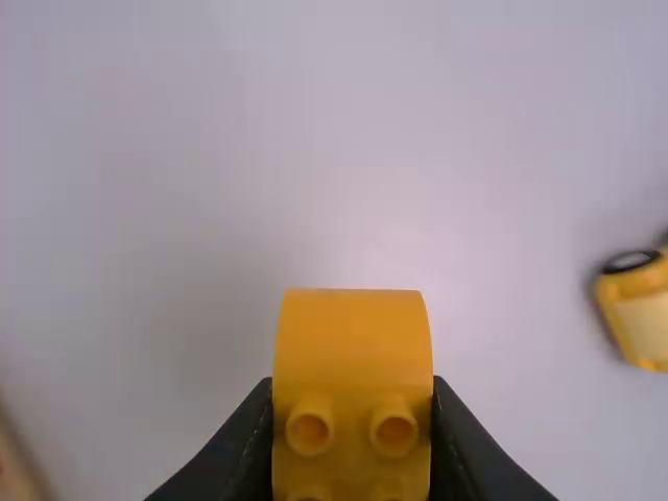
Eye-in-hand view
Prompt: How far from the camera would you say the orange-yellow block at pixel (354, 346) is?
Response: About 82 millimetres from the camera.

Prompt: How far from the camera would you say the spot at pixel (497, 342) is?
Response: About 220 millimetres from the camera.

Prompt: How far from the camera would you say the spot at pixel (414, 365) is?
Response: About 81 millimetres from the camera.

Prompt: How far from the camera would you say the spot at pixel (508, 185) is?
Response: About 226 millimetres from the camera.

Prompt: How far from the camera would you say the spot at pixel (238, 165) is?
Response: About 209 millimetres from the camera.

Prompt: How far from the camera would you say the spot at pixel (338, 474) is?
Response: About 79 millimetres from the camera.

